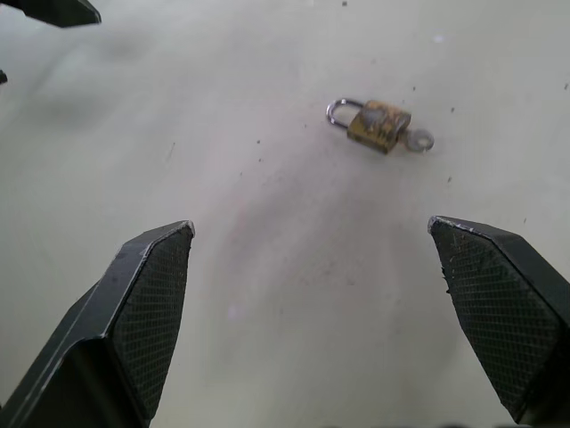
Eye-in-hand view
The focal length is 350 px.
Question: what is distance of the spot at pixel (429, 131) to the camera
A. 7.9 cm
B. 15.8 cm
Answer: B.

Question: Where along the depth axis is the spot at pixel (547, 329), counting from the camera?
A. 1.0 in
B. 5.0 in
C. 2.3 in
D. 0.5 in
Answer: C.

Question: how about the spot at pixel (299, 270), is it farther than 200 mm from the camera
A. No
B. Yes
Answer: A.

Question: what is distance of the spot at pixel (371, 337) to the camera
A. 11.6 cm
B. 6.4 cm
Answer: A.

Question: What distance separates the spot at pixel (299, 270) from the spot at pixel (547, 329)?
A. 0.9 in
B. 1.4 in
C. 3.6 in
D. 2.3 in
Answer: C.

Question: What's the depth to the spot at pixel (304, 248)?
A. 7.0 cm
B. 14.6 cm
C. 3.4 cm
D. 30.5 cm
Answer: B.

